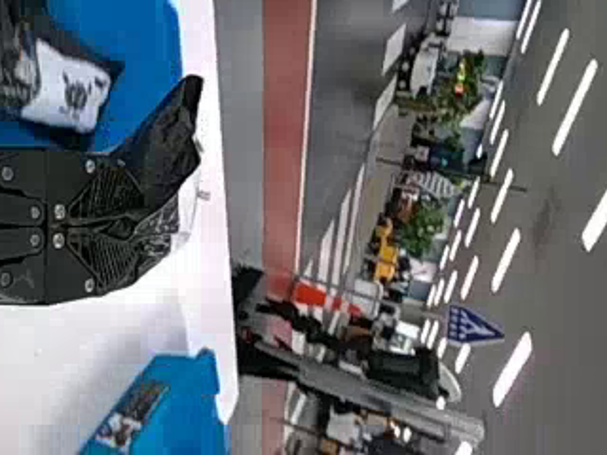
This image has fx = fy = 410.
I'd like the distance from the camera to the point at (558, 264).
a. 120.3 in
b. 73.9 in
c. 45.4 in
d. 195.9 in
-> d. 195.9 in
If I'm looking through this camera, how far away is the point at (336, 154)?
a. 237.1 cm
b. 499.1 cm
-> b. 499.1 cm
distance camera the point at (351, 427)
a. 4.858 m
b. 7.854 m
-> b. 7.854 m
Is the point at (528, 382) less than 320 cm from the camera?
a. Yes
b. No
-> b. No
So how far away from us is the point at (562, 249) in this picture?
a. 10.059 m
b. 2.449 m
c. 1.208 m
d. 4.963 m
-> d. 4.963 m
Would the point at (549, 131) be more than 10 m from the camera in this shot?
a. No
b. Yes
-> a. No
